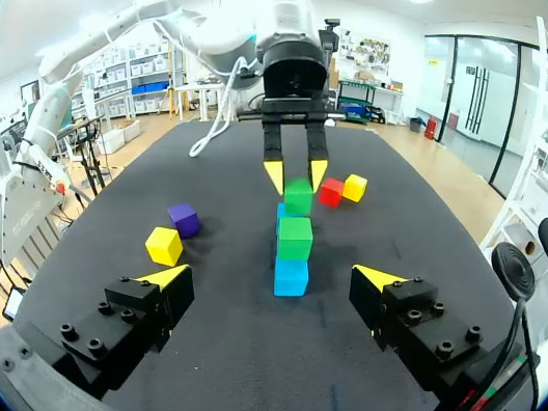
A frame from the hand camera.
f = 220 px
**Between the purple cube seen at 182,214 and the red cube seen at 331,188, which is at greater depth?**
The red cube

**Set the gripper width for the green cube seen at 295,233: how wide is it? A rough figure will do.**
31 millimetres

**How far back from the lens is the green cube seen at 295,233? A rough figure will do.**
192 millimetres

